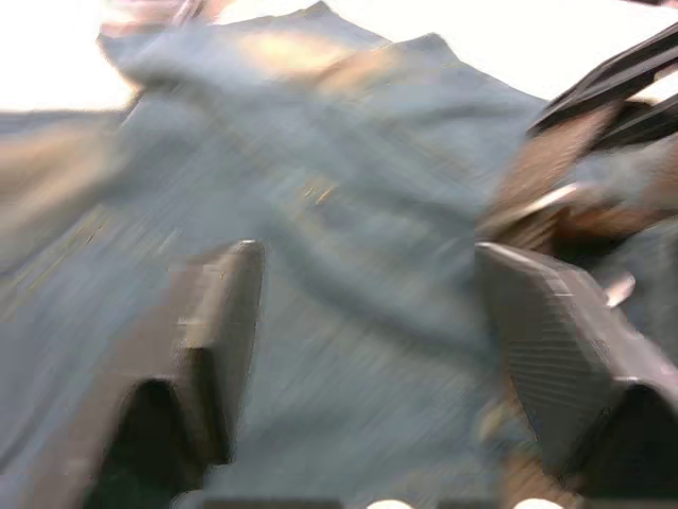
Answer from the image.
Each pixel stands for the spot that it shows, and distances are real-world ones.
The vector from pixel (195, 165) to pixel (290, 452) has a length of seventeen centimetres.
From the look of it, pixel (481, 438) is fourteen centimetres from the camera.
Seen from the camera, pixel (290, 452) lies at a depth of fourteen centimetres.
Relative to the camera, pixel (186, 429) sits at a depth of six centimetres.
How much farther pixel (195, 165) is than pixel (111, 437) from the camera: nineteen centimetres.
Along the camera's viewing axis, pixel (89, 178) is twenty-one centimetres out.
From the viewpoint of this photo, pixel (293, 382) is sixteen centimetres away.
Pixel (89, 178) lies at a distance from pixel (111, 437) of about twenty centimetres.
